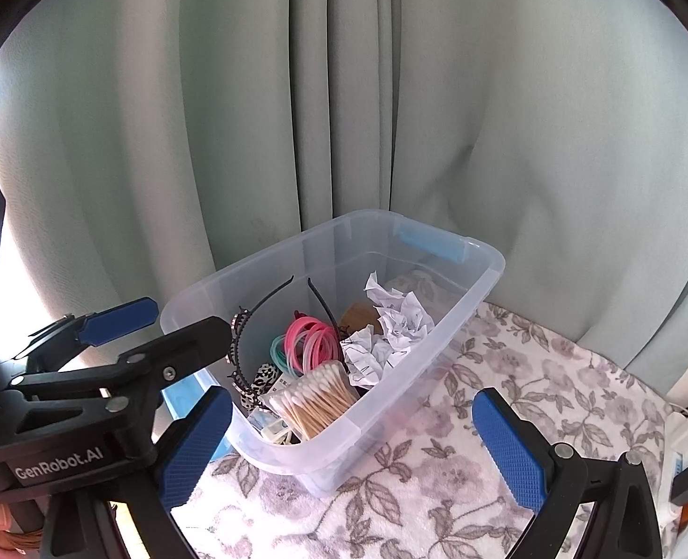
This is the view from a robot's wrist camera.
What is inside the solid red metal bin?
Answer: The bin is not red metal; it is clear plastic, and it holds crumpled paper, cotton swabs and other small items.
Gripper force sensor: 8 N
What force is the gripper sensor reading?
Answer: 8 N
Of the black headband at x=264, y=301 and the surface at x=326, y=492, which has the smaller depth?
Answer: surface at x=326, y=492
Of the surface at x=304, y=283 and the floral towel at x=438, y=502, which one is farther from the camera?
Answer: surface at x=304, y=283
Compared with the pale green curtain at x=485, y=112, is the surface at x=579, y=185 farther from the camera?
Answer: No.
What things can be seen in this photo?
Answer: Curtain, floral cloth, plastic bin, cotton swabs, crumpled paper, headband, pink bands, gripper
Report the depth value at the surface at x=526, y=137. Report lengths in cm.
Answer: 27.4
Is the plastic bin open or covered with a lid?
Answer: Open, with no lid on
